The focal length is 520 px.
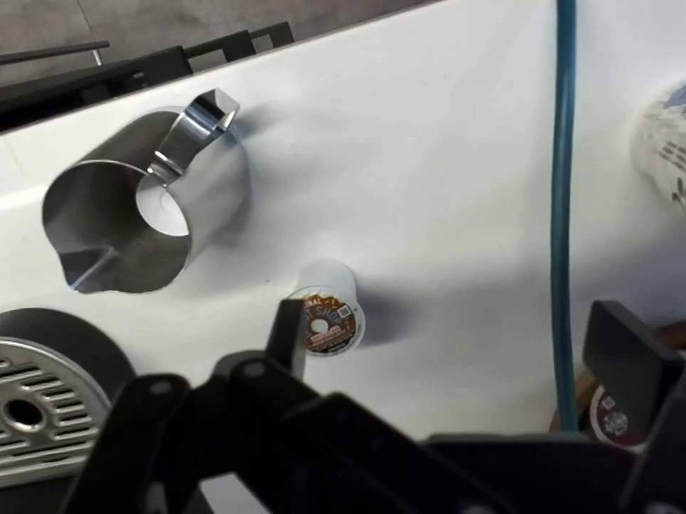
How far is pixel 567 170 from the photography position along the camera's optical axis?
241 mm

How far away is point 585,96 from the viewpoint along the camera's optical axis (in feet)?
0.897

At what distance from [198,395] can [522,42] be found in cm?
23.8

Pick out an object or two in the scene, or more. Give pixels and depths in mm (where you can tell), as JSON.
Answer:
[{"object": "coffee pod", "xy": [330, 325], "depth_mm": 293}, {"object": "green-blue cable", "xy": [563, 215]}, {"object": "jar", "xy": [217, 183], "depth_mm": 258}]

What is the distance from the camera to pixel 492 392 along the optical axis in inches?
14.28

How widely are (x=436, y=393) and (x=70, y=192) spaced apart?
0.262 m

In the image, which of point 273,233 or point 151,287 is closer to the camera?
point 151,287

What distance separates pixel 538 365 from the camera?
0.349m

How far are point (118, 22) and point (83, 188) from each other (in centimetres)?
100.1

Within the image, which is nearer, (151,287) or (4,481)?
(151,287)

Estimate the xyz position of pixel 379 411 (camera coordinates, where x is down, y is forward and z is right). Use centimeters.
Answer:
(11.2, 37.8, 2.6)

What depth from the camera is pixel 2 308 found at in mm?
355

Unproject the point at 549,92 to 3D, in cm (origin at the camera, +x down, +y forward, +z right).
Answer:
(-8.6, 27.4, 10.8)

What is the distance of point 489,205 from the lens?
30.4 centimetres

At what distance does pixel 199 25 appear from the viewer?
1060 millimetres

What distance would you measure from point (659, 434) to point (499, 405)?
0.965 ft

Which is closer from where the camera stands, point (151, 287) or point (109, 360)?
point (151, 287)

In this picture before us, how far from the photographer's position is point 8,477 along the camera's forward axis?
1.189 feet
